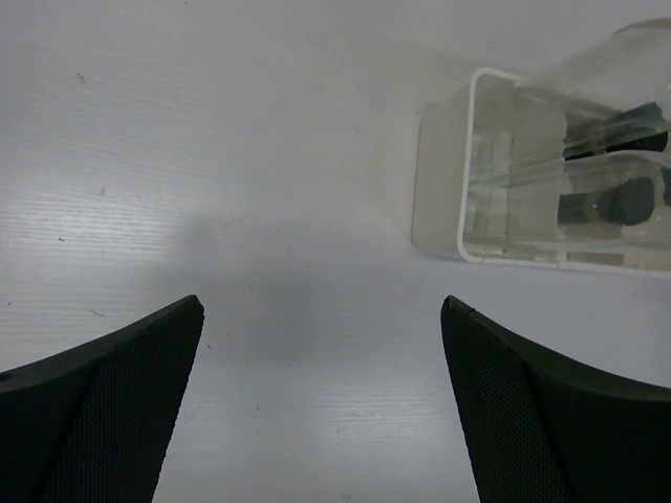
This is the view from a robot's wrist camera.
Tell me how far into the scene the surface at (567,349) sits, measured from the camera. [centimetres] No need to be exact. Roughly 45 centimetres.
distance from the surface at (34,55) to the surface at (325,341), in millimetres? approx 302 millimetres
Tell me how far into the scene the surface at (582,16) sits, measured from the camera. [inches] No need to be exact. Estimated at 18 inches.
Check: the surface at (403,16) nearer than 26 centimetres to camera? no
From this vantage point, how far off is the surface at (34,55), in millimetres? About 282 millimetres from the camera.
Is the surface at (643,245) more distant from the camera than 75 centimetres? no
